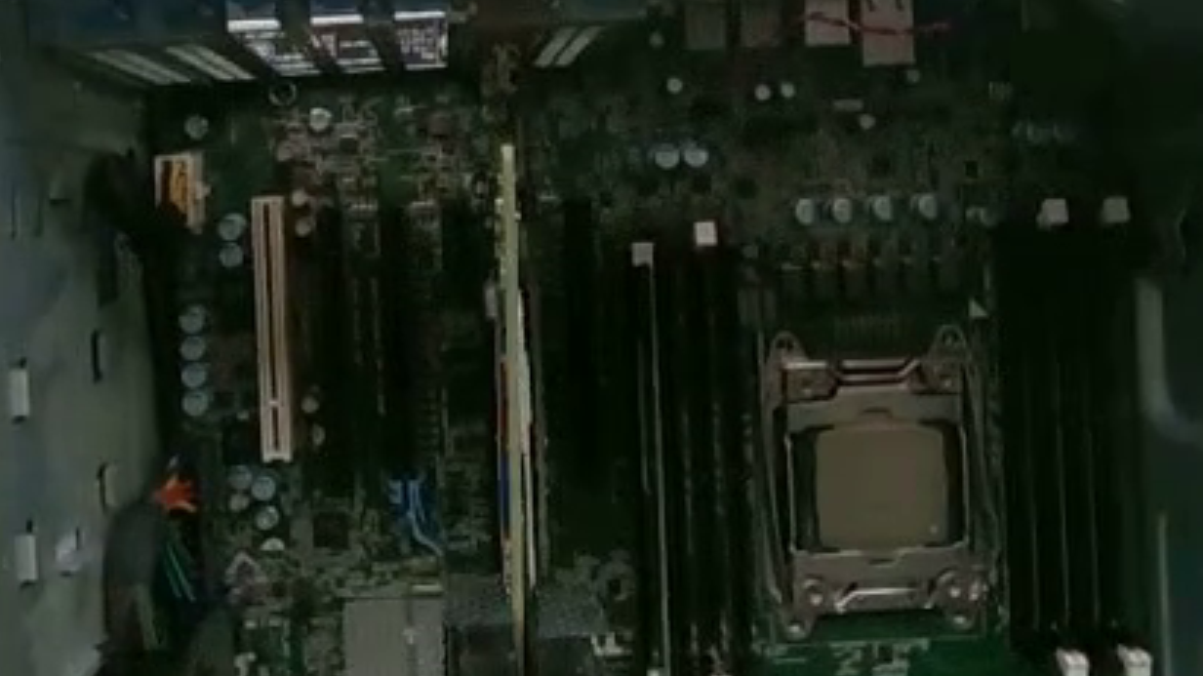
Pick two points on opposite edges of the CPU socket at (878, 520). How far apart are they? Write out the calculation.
Physical span ~ 8.3 cm
Edge pixels: (873, 361), (882, 609)
Span in pixels = sqrt((882 - 873)**2 + (609 - 361)**2) = 248 px
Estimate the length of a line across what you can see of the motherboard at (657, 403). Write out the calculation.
Physical span ~ 32.2 cm
Edge pixels: (168, 410), (1128, 398)
Span in pixels = sqrt((1128 - 168)**2 + (410 - 398)**2) = 960 px
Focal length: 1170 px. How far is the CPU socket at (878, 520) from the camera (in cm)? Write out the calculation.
Depth = focal length * physical span / span in pixels = 1170 * 8.3 / 248 = 39.2 cm
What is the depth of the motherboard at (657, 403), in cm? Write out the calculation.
Depth = focal length * physical span / span in pixels = 1170 * 32.2 / 960 = 39.2 cm
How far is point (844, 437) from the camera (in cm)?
38.3
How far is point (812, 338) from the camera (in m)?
0.388
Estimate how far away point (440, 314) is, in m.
0.389
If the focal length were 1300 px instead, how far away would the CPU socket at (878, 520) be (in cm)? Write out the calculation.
Depth = focal length * physical span / span in pixels = 1300 * 8.3 / 248 = 43.5 cm
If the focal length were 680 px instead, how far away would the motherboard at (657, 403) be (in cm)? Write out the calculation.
Depth = focal length * physical span / span in pixels = 680 * 32.2 / 960 = 22.8 cm
